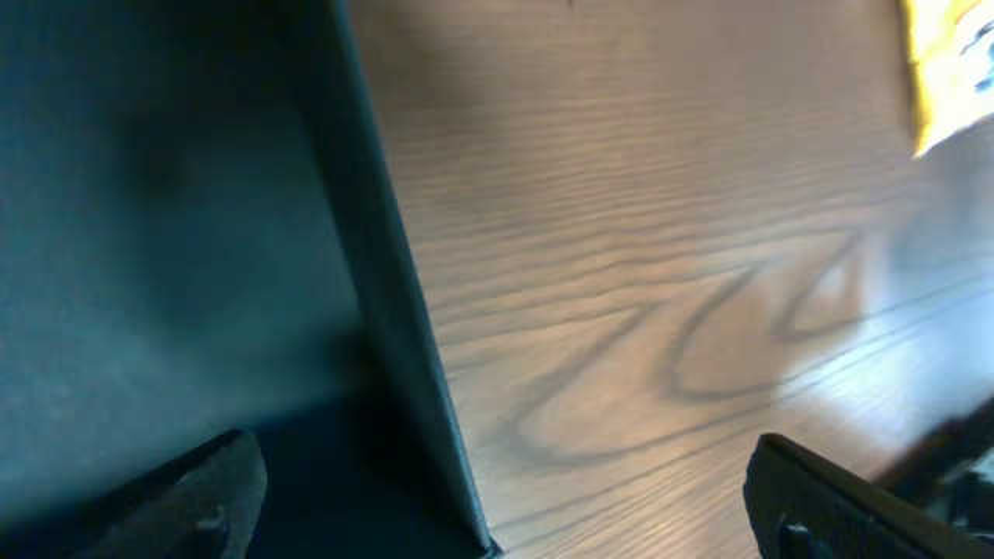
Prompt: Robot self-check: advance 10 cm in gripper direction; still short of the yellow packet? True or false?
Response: true

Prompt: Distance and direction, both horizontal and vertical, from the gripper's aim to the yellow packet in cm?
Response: In the wrist camera view, aligning the jaws with the yellow packet takes a move of 30.5 cm to the right and 3.9 cm up.

